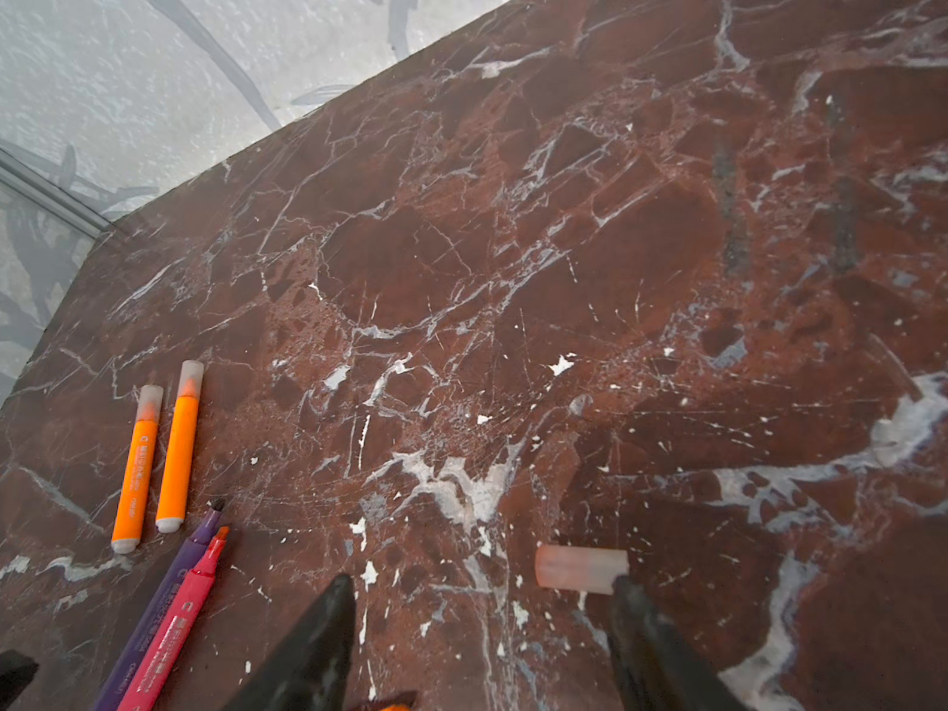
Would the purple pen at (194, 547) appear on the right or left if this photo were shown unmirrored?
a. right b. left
b

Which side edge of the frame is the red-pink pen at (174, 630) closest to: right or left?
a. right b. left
b

